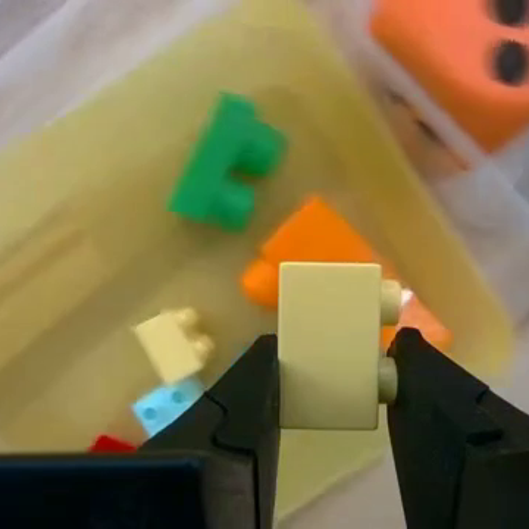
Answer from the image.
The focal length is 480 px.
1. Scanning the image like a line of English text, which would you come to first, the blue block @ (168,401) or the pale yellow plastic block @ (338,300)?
The blue block
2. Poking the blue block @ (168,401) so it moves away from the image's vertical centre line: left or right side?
Right
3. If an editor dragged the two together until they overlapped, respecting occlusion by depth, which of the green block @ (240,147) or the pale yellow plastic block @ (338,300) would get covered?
The green block
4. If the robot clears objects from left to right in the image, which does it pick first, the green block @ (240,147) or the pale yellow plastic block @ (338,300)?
The green block
